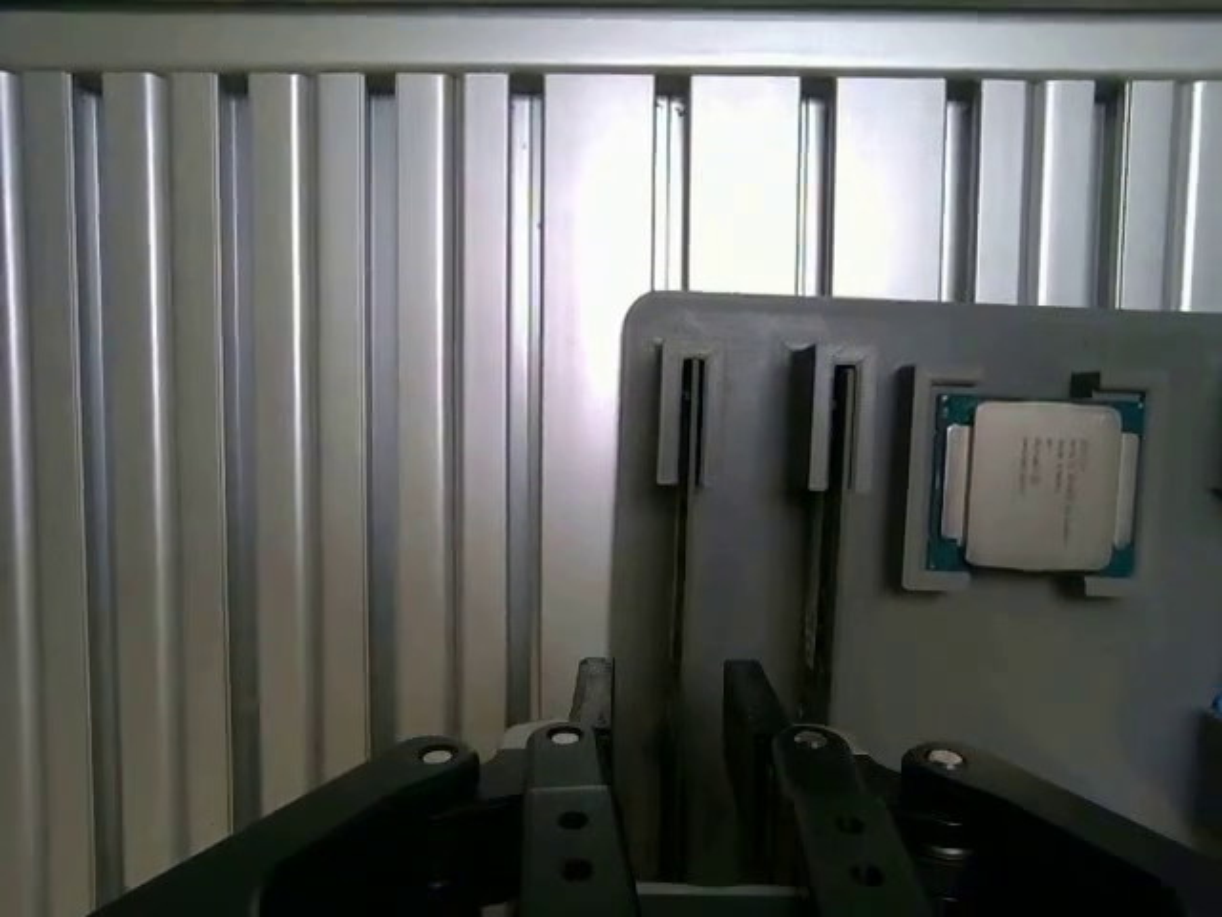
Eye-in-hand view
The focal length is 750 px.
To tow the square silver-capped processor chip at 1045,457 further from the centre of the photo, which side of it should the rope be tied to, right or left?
Right
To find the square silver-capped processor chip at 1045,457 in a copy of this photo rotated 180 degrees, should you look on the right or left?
Left
